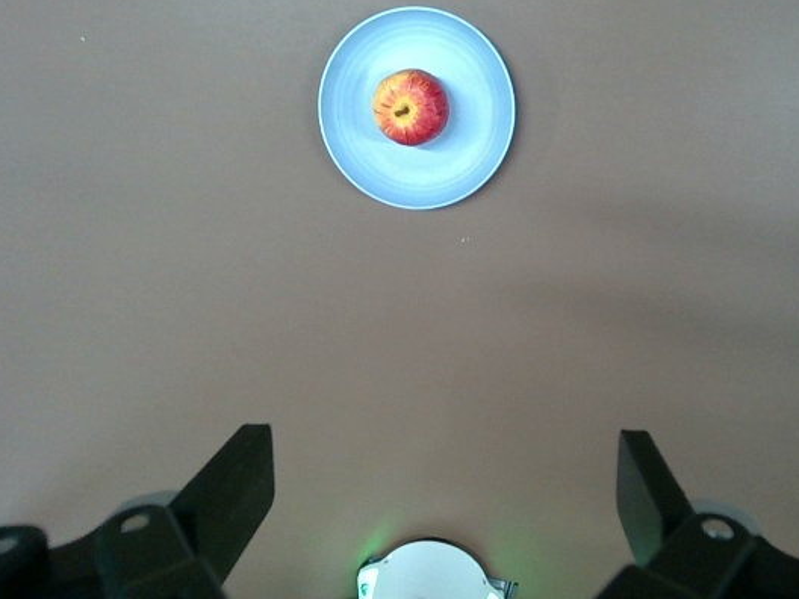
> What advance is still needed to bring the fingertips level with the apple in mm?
405
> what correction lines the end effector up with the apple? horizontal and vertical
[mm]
left by 60 / up by 165
